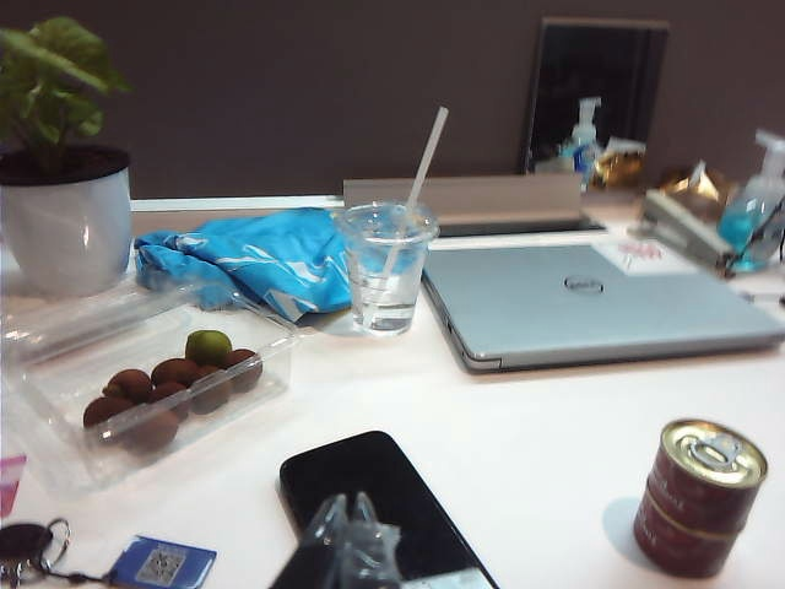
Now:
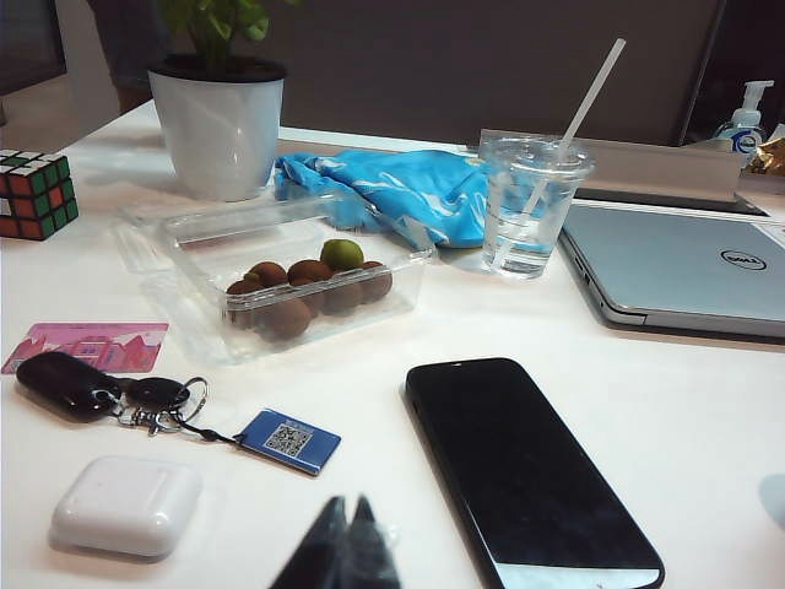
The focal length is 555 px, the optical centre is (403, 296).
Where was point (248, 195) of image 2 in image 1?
[106, 286]
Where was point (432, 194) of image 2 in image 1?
[298, 261]
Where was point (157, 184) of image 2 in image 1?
[6, 288]
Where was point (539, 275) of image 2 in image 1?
[407, 328]
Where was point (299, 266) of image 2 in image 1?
[164, 368]
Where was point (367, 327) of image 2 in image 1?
[240, 418]
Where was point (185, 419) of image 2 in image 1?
[50, 564]
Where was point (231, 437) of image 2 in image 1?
[100, 576]
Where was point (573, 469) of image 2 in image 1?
[438, 537]
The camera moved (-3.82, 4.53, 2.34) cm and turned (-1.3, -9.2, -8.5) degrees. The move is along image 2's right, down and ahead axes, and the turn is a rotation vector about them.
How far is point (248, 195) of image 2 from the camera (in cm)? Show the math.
Match in image 1: (106, 286)
Lens distortion: small
Corrected for the turn = (106, 286) rotated by (1.3, 9.2, 8.5) degrees = (217, 240)
Shift in y = 240 - 195 = 45 px
Pixels from centre = 240 - 296 = -56 px
Depth = (focal length * move down - pixels from centre * move ahead) / shift = (555 * 4.53 - (-56) * 2.34) / 45 = (2514.15 - (-131.04)) / 45 = 2645.19 / 45 = 58.8 cm
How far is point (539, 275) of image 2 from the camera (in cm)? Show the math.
Match in image 1: (407, 328)
Lens distortion: small
Corrected for the turn = (407, 328) rotated by (1.3, 9.2, 8.5) degrees = (493, 323)
Shift in y = 323 - 275 = 48 px
Pixels from centre = 323 - 296 = 27 px
Depth = (focal length * move down - pixels from centre * move ahead) / shift = (555 * 4.53 - 27 * 2.34) / 48 = (2514.15 - 63.18) / 48 = 2450.97 / 48 = 51.1 cm
